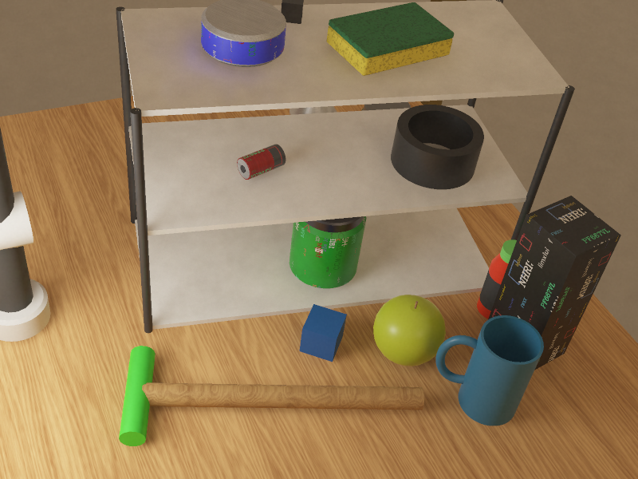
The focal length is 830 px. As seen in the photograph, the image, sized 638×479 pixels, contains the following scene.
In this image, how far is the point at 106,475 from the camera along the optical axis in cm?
82.1

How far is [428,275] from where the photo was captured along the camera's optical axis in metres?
1.06

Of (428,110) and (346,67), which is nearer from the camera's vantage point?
(346,67)

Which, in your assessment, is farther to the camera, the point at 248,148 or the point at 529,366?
the point at 248,148

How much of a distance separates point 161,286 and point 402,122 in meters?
0.35

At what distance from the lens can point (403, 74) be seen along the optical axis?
84.5 cm

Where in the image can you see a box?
[555, 271]

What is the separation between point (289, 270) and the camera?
1.04 metres

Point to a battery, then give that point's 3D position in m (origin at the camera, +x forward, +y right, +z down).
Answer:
(261, 161), at (0.922, -0.064, -0.087)

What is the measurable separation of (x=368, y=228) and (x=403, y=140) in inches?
8.05

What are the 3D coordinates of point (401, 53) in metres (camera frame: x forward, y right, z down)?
(0.840, 0.084, -0.189)

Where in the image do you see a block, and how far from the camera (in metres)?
(293,10), 0.889 metres

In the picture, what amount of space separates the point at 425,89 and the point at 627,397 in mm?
436

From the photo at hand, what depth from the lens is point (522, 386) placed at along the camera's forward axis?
87.1cm

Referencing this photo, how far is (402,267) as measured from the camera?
106.9cm

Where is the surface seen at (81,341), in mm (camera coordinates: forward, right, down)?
(938, -269, 115)

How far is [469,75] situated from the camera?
0.86 m

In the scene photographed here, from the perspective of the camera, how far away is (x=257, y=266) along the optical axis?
1.04 metres

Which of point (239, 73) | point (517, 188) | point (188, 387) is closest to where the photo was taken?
point (239, 73)

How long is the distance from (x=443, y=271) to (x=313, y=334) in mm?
227
